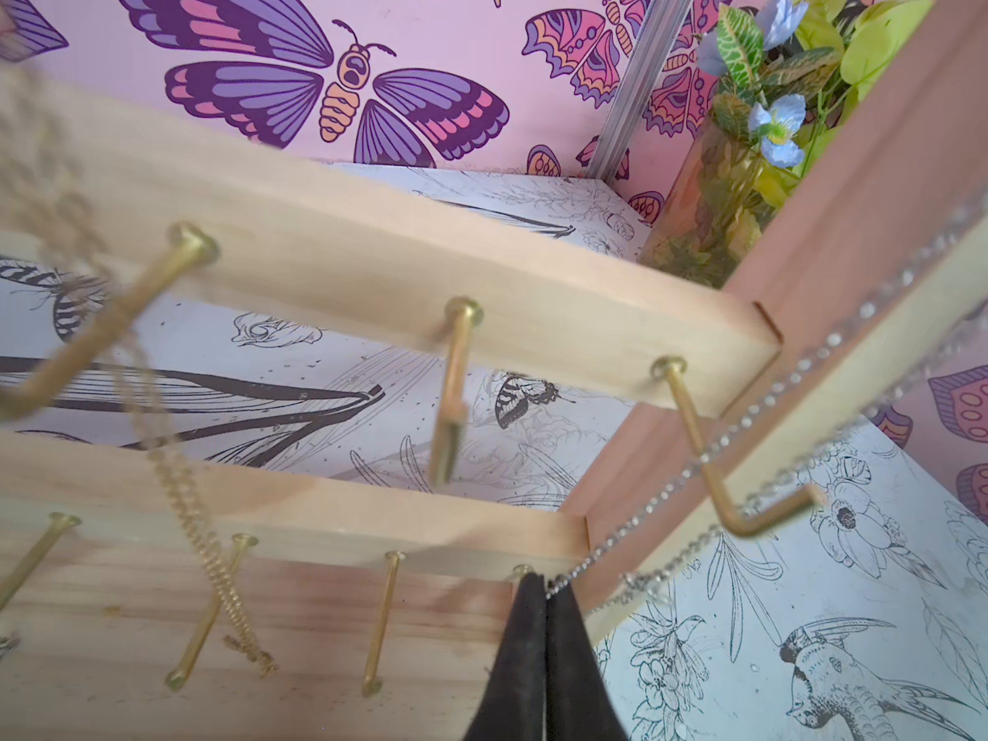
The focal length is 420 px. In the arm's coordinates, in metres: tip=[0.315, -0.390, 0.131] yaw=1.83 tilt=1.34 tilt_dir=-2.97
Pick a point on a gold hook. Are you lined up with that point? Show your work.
Gold hook: at (462, 310)
Where the gripper would land if it went straight down: (454, 708)
Gap right in the image: about -0.034 m
Gap up in the image: about 0.016 m
Image right, in the arm's axes = (cos(yaw), sin(yaw)) = (cos(1.83), sin(1.83)) = (-0.256, 0.967)
Image up, in the arm's axes = (-sin(yaw), cos(yaw)) = (-0.967, -0.256)
Move = gap right * image right + gap up * image up = -0.034 * (-0.256, 0.967) + 0.016 * (-0.967, -0.256) = (-0.007, -0.037) m
Target = tip + move = (0.315, -0.390) + (-0.007, -0.037) = (0.308, -0.427) m
Distance to move = sqrt((-0.007)^2 + (-0.037)^2) = 0.038 m
Lined up (within 0.02 m)? 0.038 >= 0.02, so no
